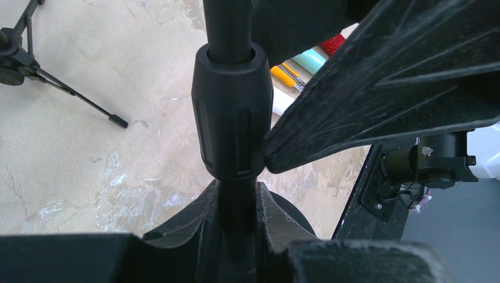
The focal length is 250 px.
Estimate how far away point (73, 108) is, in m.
0.305
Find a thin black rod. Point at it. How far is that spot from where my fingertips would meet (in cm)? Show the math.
Where the fingertips would meet: at (240, 185), depth ≈ 14.8 cm
Thin black rod: at (228, 13), depth ≈ 5.7 cm
Ahead = object depth - fingertip depth = 5.7 - 14.8 = -9.1 cm
Right of the fingertips ≈ 0.2 cm
Down from the fingertips ≈ -5.4 cm
Distance = √(ahead² + right² + down²) = √((-9.1)² + 0.2² + (-5.4)²) = 10.6 cm
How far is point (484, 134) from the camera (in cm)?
33.1
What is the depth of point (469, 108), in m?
0.080
